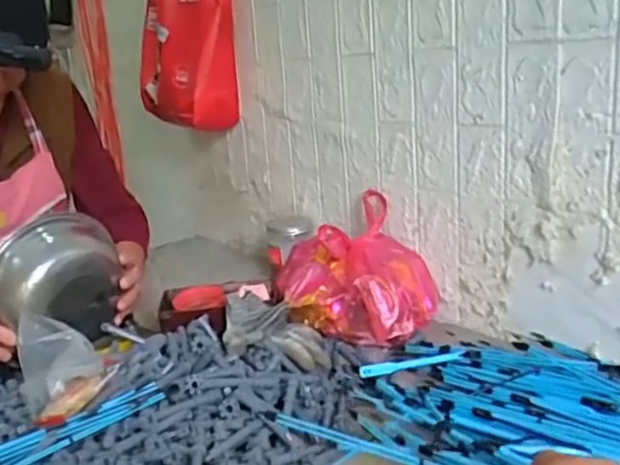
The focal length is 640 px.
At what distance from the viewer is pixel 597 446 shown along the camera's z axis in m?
0.58

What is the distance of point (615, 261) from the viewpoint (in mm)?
741

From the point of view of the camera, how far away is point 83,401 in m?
0.71

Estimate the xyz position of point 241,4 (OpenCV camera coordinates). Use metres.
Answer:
(-0.126, -0.420, 1.181)

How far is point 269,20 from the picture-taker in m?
1.13

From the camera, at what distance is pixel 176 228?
1693mm

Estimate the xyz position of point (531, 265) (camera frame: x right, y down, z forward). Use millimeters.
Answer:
(287, 42, 829)

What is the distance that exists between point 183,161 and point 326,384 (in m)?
0.99

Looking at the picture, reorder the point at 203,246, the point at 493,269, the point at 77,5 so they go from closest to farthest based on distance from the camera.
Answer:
the point at 493,269 < the point at 203,246 < the point at 77,5

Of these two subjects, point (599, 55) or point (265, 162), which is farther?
point (265, 162)

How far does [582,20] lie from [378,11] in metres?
0.31

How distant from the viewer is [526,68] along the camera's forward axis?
2.525 feet

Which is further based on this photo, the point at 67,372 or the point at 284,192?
the point at 284,192

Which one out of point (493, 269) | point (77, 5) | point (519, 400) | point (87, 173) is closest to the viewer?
point (519, 400)

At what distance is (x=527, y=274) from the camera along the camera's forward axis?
0.84 meters

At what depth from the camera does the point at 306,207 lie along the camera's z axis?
1.18 m

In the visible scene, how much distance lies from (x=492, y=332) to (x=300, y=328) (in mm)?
276

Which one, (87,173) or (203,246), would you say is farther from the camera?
(203,246)

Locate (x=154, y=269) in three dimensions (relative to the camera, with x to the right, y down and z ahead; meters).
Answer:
(-0.326, 0.078, 1.342)

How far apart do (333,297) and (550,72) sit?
40.1cm

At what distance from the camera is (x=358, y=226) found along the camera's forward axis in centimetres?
107.7

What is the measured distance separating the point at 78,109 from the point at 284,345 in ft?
2.01

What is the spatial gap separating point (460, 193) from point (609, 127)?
23.0 centimetres
